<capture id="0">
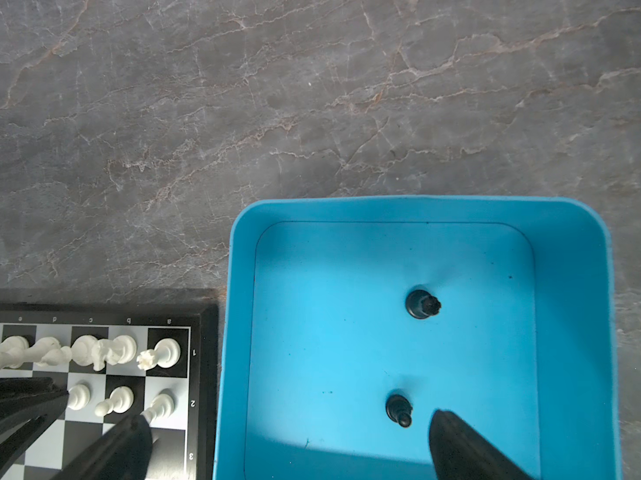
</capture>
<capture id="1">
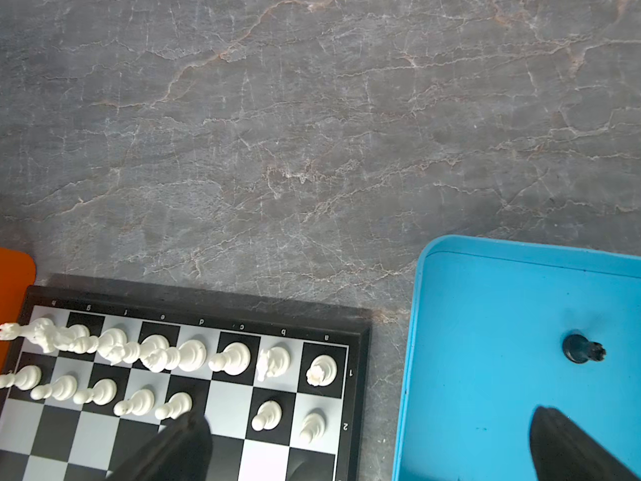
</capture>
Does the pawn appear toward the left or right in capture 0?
left

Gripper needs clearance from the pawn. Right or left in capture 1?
right

